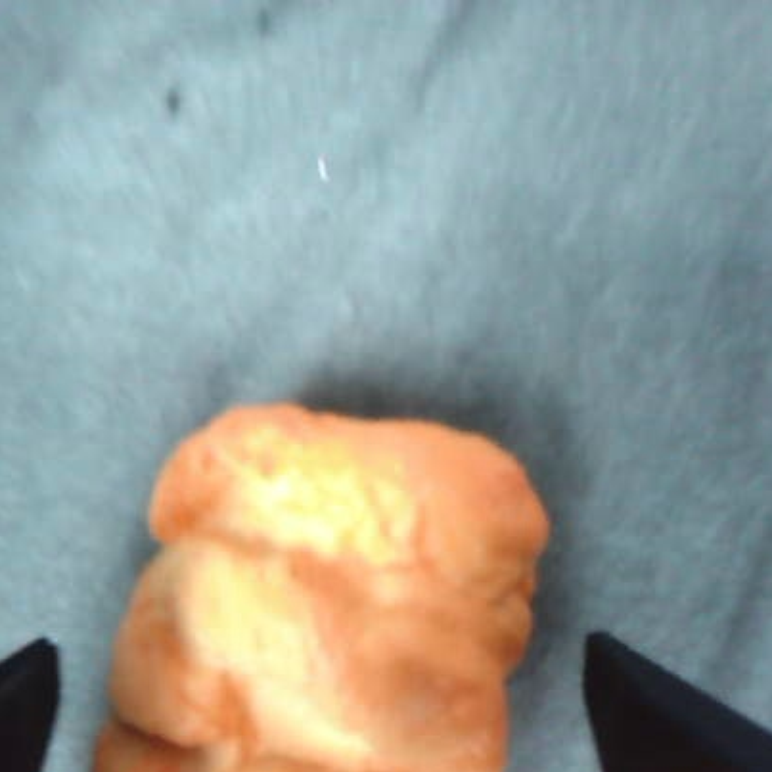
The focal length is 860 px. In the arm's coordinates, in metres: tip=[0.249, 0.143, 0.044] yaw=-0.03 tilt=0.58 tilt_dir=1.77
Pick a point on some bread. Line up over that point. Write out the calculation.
Bread: pixel (313, 690)
Going straight down, the gripper lands at: (324, 664)
Gap right in the picture ≈ 0.001 m
Gap up in the picture ≈ -0.002 m
Picture right, in the arm's axes = (cos(yaw), sin(yaw)) = (cos(-0.03), sin(-0.03)) = (1.000, -0.030)
Picture up, in the arm's axes = (-sin(yaw), cos(yaw)) = (0.030, 1.000)
Move = gap right · picture right + gap up · picture up = 0.001 · (1.000, -0.030) + (-0.002) · (0.030, 1.000) = (0.001, -0.002) m
New position = tip + move = (0.249, 0.143) + (0.001, -0.002) = (0.250, 0.141) m
Distance to move = √(0.001² + (-0.002)²) = 0.002 m
Lined up before the move (within 0.02 m)? 0.002 < 0.02, so yes
